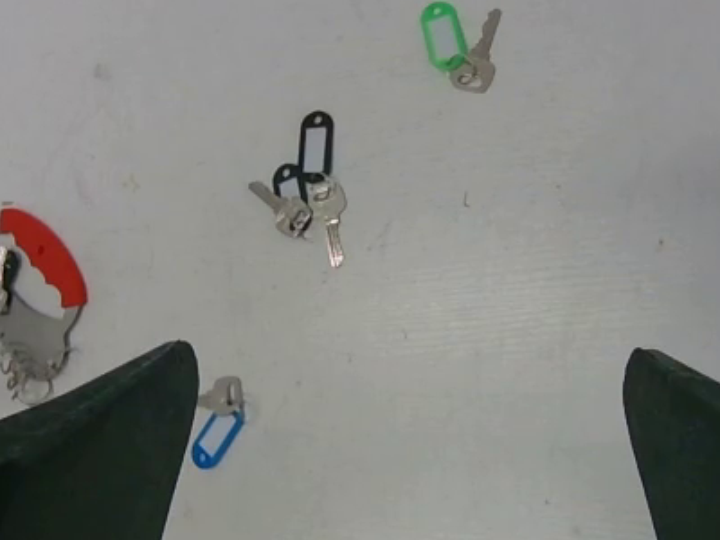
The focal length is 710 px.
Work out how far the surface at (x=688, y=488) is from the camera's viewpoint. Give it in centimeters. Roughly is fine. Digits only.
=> 11
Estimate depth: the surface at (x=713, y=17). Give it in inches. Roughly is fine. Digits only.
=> 14
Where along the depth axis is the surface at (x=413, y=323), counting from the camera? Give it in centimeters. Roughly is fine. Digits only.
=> 42
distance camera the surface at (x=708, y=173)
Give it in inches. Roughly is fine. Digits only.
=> 14
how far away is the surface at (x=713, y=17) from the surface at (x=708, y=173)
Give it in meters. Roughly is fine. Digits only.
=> 0.09
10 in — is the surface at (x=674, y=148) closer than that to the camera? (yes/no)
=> No
